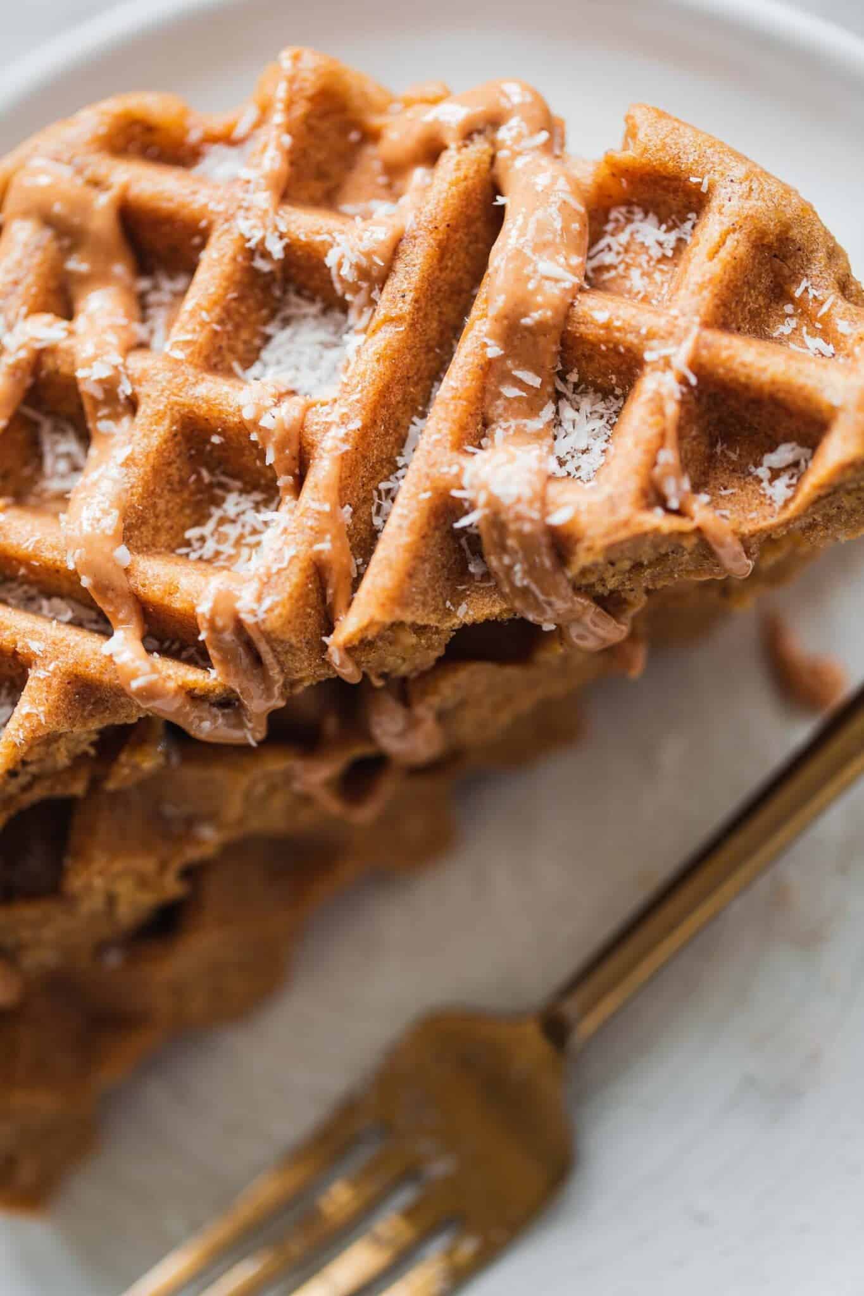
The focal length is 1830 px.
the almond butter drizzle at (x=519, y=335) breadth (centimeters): 0.8
